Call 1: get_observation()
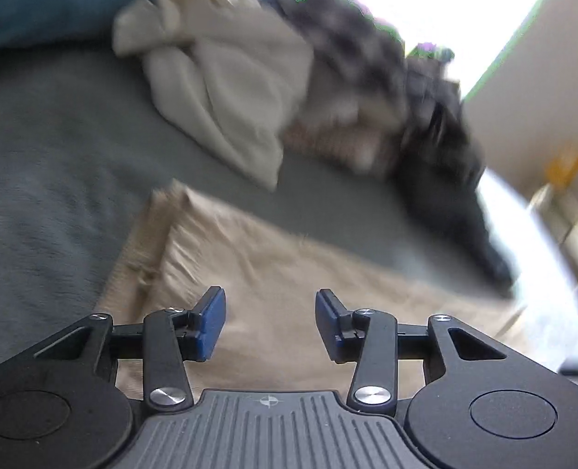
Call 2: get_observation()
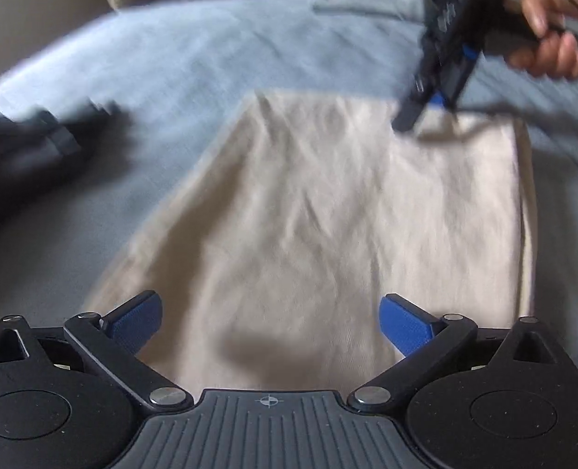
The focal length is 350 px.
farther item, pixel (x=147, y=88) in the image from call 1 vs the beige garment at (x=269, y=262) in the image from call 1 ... pixel (x=147, y=88) in the image from call 1
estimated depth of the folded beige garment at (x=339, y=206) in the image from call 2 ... 0.21 metres
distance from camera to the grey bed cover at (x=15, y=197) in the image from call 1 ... 0.20 metres
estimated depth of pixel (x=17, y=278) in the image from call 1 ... 0.17 metres
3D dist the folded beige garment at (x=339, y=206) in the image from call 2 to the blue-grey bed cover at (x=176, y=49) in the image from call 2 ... 0.44 metres
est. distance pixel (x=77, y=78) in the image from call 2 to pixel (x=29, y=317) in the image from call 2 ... 0.47 metres
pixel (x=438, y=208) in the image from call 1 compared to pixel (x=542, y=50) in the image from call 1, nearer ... pixel (x=438, y=208) in the image from call 1
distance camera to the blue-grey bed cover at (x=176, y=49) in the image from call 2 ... 0.48 metres
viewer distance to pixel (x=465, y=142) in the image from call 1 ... 0.46 metres
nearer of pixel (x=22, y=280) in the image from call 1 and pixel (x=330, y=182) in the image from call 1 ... pixel (x=22, y=280) in the image from call 1
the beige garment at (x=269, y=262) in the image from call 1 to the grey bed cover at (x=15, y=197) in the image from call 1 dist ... 0.20 metres
